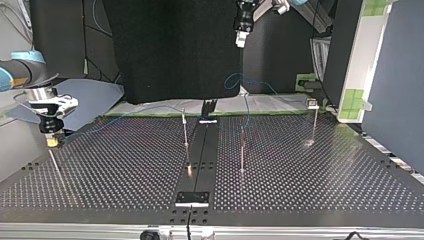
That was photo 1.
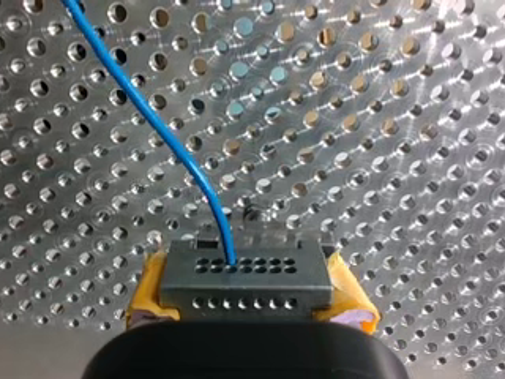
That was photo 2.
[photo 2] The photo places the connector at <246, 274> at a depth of 4.6 inches.
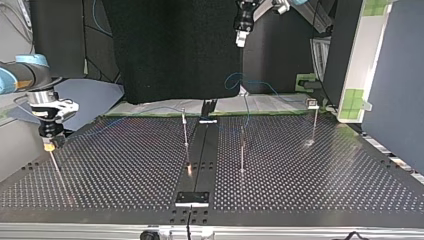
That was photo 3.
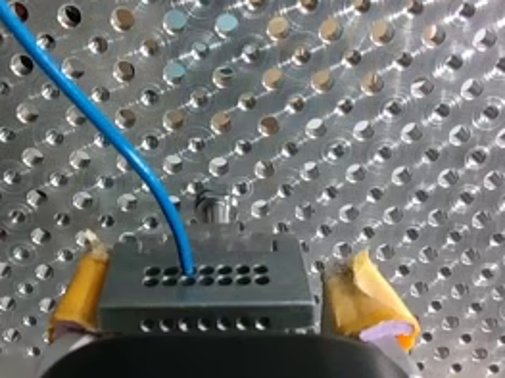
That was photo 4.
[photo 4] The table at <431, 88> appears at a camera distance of 9.5 inches.
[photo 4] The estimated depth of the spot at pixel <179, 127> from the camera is 9.6 inches.
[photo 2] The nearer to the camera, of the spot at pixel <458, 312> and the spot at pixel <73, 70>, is the spot at pixel <73, 70>.
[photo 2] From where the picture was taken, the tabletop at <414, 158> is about 10.1 inches away.
